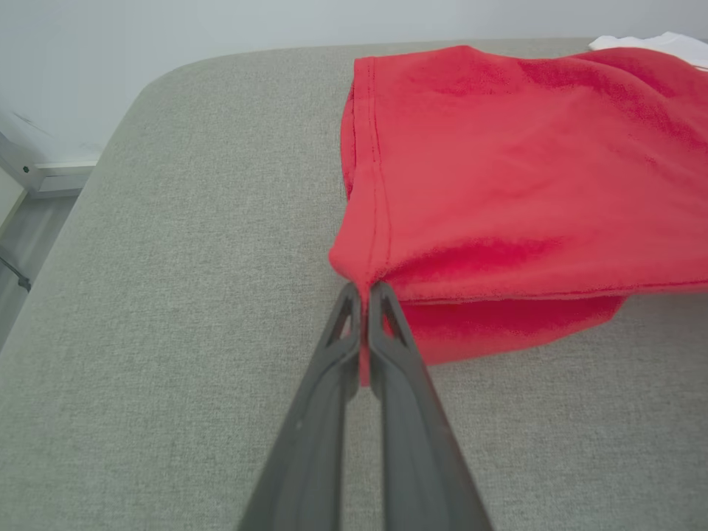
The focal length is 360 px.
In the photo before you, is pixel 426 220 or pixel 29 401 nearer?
pixel 426 220

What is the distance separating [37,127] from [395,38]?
2.122ft

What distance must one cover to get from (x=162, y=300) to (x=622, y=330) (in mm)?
260

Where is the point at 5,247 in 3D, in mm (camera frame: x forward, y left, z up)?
(653, 644, 33)

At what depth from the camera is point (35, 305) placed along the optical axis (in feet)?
0.795

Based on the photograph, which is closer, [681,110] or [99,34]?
[681,110]

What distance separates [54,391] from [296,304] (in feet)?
0.488

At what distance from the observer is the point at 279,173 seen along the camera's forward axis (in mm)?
260

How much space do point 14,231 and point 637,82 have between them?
3.118 ft

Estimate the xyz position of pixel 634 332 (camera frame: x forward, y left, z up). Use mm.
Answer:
(183, -146, -35)

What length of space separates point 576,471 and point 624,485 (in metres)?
0.023

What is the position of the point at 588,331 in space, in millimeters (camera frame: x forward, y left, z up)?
(186, -122, -35)

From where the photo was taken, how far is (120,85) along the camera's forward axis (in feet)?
1.857

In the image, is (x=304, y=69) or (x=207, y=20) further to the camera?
(x=207, y=20)

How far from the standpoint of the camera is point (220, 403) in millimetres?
191

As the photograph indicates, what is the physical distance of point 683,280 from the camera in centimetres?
16.3

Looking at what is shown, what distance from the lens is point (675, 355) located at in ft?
0.582

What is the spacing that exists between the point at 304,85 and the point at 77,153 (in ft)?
1.989

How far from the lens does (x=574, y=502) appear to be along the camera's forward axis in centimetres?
16.2

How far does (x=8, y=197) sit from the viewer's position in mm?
631

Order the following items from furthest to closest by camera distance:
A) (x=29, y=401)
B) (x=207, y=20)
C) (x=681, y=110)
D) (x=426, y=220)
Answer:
1. (x=207, y=20)
2. (x=681, y=110)
3. (x=29, y=401)
4. (x=426, y=220)

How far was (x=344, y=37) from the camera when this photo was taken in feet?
1.641

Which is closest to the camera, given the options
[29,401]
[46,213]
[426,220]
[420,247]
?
[420,247]
